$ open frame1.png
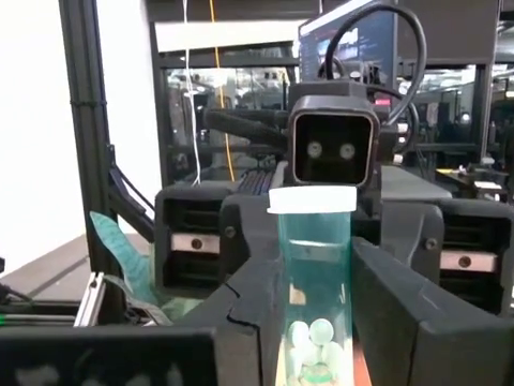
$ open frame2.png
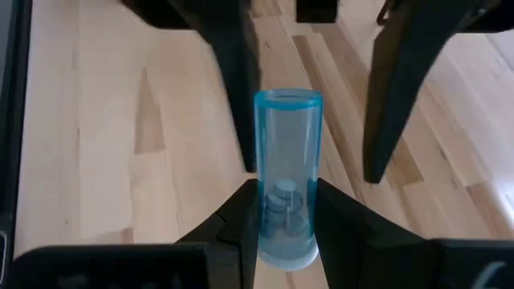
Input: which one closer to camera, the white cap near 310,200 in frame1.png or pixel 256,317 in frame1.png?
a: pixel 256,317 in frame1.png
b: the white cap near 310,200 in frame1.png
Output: a
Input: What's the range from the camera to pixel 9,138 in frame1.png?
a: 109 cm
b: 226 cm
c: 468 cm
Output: b
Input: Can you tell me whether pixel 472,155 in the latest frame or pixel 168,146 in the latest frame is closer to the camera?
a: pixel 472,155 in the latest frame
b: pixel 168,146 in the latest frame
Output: b
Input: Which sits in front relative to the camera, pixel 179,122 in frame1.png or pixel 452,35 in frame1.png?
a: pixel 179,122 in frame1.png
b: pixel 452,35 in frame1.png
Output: b
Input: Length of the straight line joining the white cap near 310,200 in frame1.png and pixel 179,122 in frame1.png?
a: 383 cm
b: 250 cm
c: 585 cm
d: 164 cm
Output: a
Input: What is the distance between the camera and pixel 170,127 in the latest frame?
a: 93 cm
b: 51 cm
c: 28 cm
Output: c
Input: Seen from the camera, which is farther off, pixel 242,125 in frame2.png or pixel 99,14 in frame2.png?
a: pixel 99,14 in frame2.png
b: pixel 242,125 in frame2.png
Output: a
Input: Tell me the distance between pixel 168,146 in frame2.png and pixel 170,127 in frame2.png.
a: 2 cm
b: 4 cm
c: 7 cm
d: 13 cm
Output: a
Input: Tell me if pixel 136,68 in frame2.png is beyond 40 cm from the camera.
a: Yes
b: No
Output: b
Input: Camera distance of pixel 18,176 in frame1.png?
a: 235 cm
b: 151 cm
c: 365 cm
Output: a
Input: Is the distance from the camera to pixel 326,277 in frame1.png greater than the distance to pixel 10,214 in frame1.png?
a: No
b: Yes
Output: a
